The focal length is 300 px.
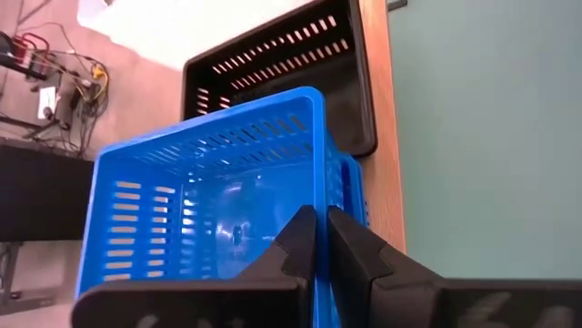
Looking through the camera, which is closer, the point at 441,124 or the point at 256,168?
the point at 256,168

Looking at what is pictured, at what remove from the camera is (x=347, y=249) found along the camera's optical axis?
0.072 metres

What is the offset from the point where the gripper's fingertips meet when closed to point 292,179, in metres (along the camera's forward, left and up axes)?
(0.064, 0.011, 0.011)

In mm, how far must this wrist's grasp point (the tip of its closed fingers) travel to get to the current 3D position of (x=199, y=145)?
89

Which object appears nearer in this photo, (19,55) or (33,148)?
(33,148)

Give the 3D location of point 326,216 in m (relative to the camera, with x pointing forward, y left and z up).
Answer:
(0.098, -0.011, -0.016)

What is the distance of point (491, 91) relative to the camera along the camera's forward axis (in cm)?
31.8

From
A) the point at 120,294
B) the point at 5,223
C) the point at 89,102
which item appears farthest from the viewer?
the point at 89,102

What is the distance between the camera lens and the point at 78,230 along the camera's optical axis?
217.1 cm

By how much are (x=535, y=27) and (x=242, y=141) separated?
0.346 meters

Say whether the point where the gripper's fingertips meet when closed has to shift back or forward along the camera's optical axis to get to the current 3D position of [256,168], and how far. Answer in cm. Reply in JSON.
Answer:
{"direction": "forward", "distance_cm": 7.8}

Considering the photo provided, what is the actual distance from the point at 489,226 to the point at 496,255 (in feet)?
0.093

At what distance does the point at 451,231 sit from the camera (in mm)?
312

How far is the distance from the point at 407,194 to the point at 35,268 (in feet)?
10.806

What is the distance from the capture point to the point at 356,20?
0.200 metres

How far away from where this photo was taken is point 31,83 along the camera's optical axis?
3035 mm

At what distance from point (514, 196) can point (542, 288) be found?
320 millimetres

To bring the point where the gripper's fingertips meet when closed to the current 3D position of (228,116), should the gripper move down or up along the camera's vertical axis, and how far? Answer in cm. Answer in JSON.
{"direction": "up", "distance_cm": 4.3}

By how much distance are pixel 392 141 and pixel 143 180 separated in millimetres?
175

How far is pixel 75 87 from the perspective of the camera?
2.715 metres

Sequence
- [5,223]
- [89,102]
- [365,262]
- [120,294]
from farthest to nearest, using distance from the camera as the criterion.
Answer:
[89,102]
[5,223]
[365,262]
[120,294]

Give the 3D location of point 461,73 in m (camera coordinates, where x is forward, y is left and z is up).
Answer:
(0.336, -0.193, 0.107)

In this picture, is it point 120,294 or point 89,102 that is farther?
point 89,102

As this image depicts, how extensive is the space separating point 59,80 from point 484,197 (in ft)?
11.908

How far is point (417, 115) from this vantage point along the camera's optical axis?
35.2 centimetres

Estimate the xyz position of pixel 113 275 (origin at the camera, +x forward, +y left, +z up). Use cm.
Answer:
(17.2, 10.6, -6.4)

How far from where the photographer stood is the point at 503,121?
307 millimetres
